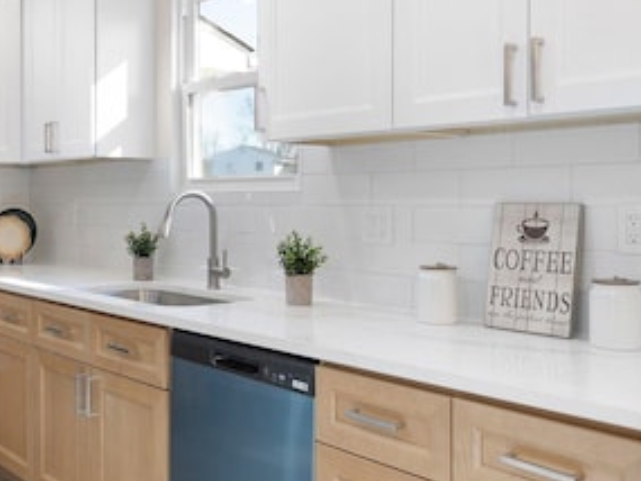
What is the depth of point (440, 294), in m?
2.240
